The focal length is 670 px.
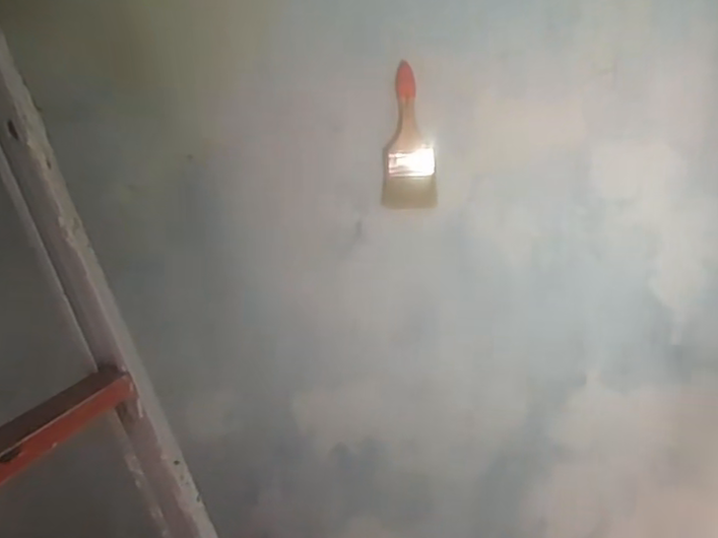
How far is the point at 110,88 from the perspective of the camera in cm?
98.4

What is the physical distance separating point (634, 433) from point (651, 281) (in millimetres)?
245

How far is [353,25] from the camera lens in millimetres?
1013

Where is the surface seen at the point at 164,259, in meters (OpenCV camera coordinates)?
(-0.293, -0.014, 1.026)

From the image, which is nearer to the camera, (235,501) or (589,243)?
(589,243)

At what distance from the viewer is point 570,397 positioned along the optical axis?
1035 millimetres

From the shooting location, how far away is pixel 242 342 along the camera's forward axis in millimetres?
1094

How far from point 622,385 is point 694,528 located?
0.886 ft

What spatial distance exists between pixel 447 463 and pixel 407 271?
0.328 metres

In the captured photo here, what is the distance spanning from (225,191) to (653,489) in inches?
32.66

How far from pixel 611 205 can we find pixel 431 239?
278 millimetres

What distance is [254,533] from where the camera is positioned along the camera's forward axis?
1.130 metres

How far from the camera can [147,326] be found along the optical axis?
1.017m

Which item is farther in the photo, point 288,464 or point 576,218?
point 288,464

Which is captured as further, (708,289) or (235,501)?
(235,501)

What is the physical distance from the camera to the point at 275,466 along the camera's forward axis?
3.661 feet

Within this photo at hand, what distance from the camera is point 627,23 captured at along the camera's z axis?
950 mm

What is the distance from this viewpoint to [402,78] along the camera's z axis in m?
0.985

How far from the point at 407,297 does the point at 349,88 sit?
1.101ft

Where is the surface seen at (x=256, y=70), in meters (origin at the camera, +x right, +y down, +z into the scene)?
(-0.161, -0.314, 1.066)

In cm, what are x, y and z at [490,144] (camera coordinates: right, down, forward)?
(19.5, -18.5, 98.3)
